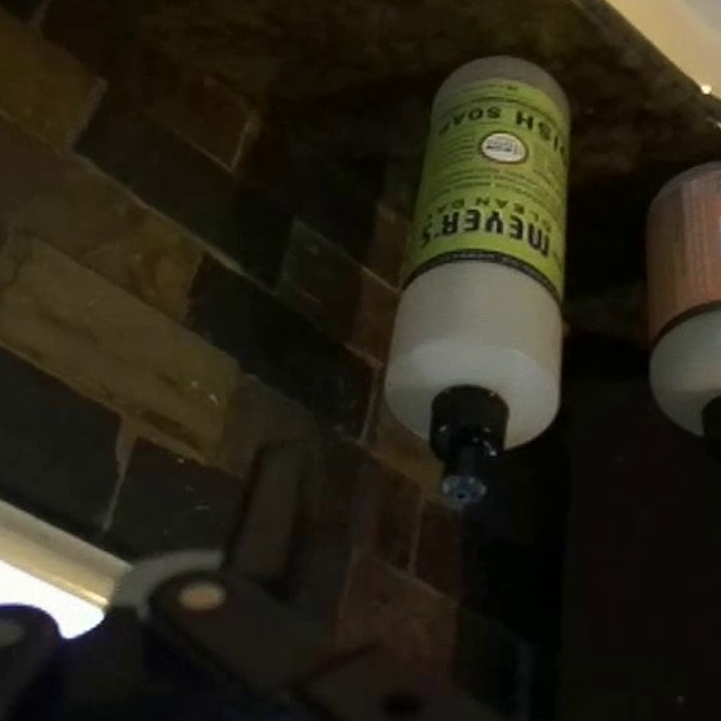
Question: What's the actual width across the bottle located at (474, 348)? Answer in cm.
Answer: 5.8 cm.

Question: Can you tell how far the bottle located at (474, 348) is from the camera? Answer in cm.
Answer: 38.5 cm.

